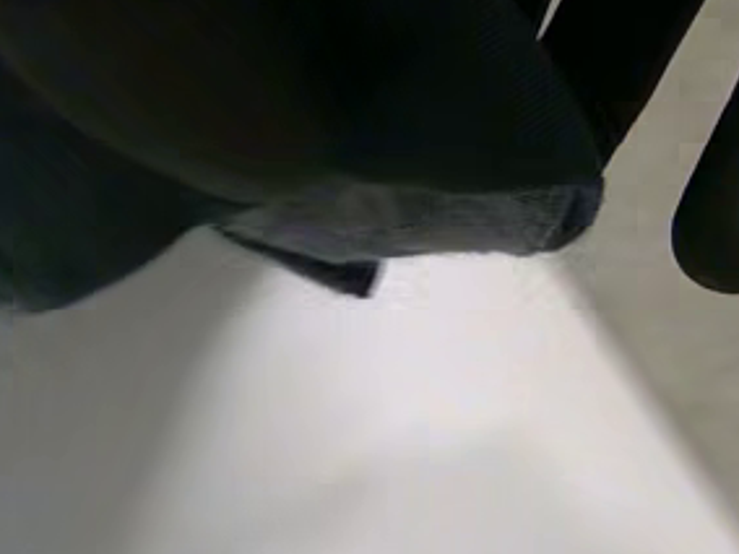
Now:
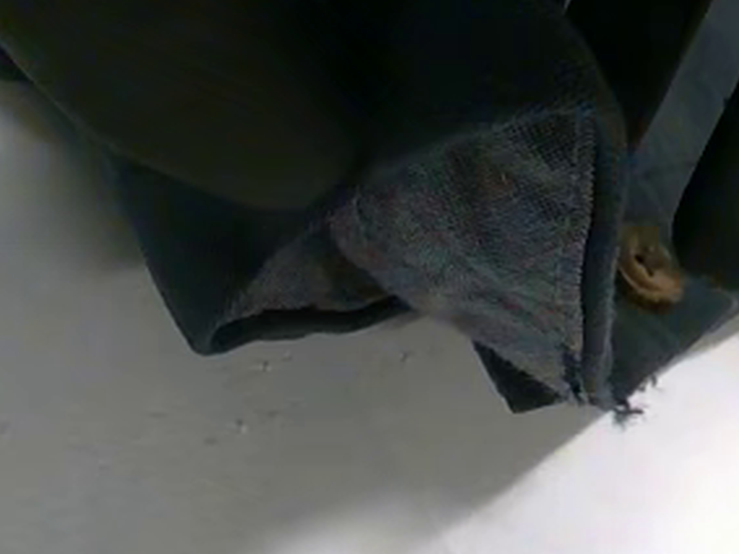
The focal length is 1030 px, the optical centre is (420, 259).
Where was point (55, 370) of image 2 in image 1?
out of view
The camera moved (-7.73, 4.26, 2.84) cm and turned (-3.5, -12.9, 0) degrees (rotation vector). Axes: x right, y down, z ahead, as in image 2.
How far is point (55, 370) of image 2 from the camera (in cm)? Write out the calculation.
In image 1: out of view, so can't triangulate
Depth by eye ≈ 14.5 cm
